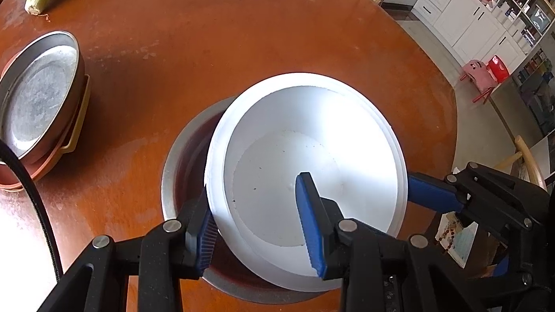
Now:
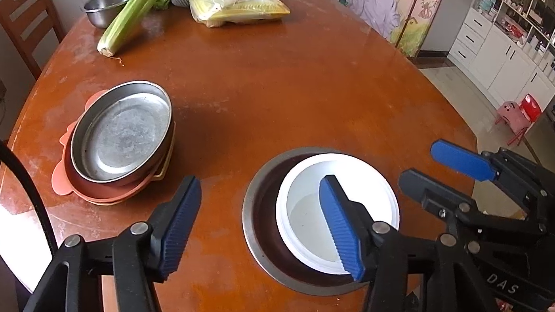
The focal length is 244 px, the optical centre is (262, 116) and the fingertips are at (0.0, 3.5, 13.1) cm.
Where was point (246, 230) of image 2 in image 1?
[165, 203]
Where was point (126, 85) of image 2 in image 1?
[40, 40]
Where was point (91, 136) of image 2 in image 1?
[7, 108]
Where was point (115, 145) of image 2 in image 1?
[27, 114]
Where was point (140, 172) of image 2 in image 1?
[45, 145]
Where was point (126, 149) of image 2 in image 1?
[38, 117]
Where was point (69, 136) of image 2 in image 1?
out of view
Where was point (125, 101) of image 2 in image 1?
[41, 59]
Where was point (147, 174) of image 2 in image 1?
[54, 146]
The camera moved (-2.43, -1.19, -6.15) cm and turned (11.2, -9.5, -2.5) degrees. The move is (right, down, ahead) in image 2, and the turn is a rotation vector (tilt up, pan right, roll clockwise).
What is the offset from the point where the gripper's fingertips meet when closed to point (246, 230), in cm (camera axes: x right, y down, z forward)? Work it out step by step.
Same point in image 1: (165, 203)
Lens distortion: too large to triangulate
Estimated depth ≈ 17.8 cm
Right of the camera ≈ -1.2 cm
Down from the camera ≈ 9.0 cm
From the fingertips = (right, down, depth) − fingertips = (-1.2, 9.0, 17.8) − (0.0, 3.5, 13.1) = (-1.2, 5.5, 4.7) cm
Would closing now pinch that exact spot? no
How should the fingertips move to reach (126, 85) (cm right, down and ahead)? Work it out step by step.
Same point in image 1: (40, 40)
Lens distortion: too large to triangulate
Estimated depth ≈ 27.2 cm
Right of the camera ≈ -17.1 cm
Down from the camera ≈ -4.0 cm
From the fingertips = (right, down, depth) − fingertips = (-17.1, -4.0, 27.2) − (0.0, 3.5, 13.1) = (-17.1, -7.5, 14.1) cm
Would closing now pinch that exact spot? no
